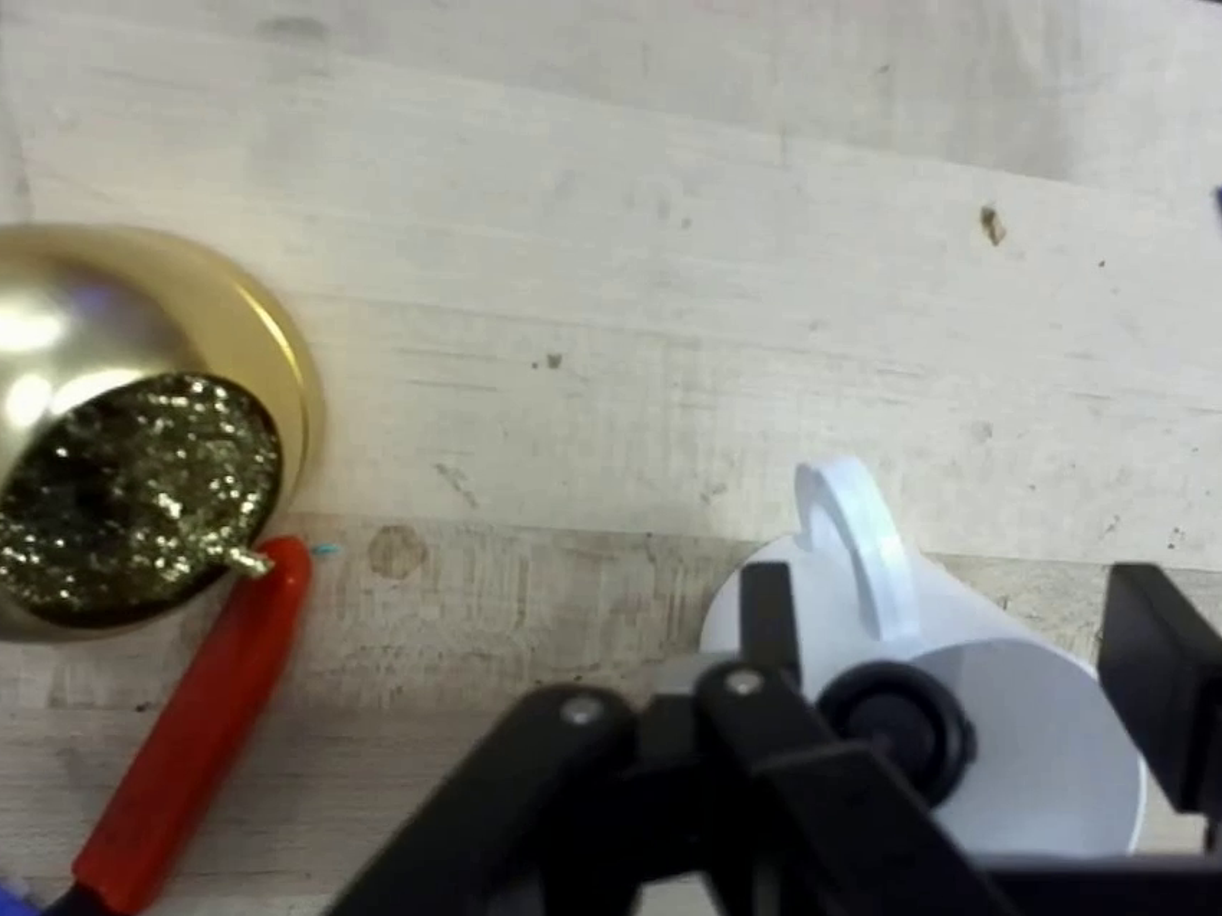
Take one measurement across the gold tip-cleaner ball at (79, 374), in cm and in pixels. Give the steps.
True size ≈ 6.5 cm
Edge pixels: (79, 226), (79, 636)
Size in pixels = 636 - 226 = 410 px
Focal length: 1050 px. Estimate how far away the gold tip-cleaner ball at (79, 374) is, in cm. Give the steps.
Depth = focal length × true size / size in pixels = 1050 × 6.5 / 410 = 16.6 cm
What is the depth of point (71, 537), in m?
0.163
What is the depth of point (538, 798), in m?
0.101
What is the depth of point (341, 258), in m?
0.213
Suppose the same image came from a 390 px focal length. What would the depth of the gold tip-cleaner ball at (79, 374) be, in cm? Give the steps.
Depth = focal length × true size / size in pixels = 390 × 6.5 / 410 = 6.2 cm
